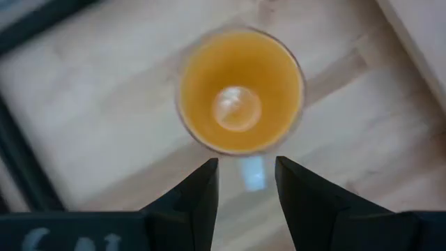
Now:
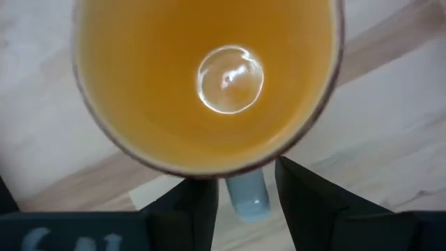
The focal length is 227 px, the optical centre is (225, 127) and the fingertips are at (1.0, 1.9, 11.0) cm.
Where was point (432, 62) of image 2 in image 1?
[362, 90]
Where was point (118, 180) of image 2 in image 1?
[162, 180]
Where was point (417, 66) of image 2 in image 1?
[354, 92]
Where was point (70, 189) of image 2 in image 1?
[120, 192]
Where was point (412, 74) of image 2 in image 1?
[352, 98]
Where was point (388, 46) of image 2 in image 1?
[335, 80]
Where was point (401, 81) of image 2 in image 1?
[346, 102]
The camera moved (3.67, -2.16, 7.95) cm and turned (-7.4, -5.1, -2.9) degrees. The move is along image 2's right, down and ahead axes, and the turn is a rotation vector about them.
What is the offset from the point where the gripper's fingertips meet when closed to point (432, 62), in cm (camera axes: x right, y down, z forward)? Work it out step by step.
Same point in image 1: (362, 90)
Lens distortion: small
With the camera's turn undone = (362, 90) rotated by (7.4, 5.1, 2.9) degrees = (399, 64)
Shift in x = 399 − 432 = -33 px
Pixels from centre = 399 − 225 = 174 px
Depth = (focal length × move right − pixels from centre × move ahead) / shift = (227 × 3.67 − 174 × 7.95) / (-33) = (833.09 − 1383.3) / (-33) = -550.21 / (-33) = 16.7 cm
Right of the camera ≈ 15.5 cm
Down from the camera ≈ -4.9 cm
Offset = (right, down, depth) − fingertips = (15.5, -4.9, 16.7) − (1.0, 1.9, 11.0) = (14.5, -6.8, 5.7) cm
If I closed now, would that point be between the fingertips? no
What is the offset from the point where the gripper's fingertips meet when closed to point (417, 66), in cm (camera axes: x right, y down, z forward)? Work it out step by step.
Same point in image 1: (354, 92)
Lens distortion: small
With the camera's turn undone = (354, 92) rotated by (7.4, 5.1, 2.9) degrees = (389, 66)
Shift in x = 389 − 417 = -28 px
Pixels from centre = 389 − 225 = 164 px
Depth = (focal length × move right − pixels from centre × move ahead) / shift = (227 × 3.67 − 164 × 7.95) / (-28) = (833.09 − 1303.8) / (-28) = -470.71 / (-28) = 16.8 cm
Right of the camera ≈ 14.5 cm
Down from the camera ≈ -4.6 cm
Offset = (right, down, depth) − fingertips = (14.5, -4.6, 16.8) − (1.0, 1.9, 11.0) = (13.5, -6.5, 5.8) cm
If I closed now, would that point be between the fingertips? no
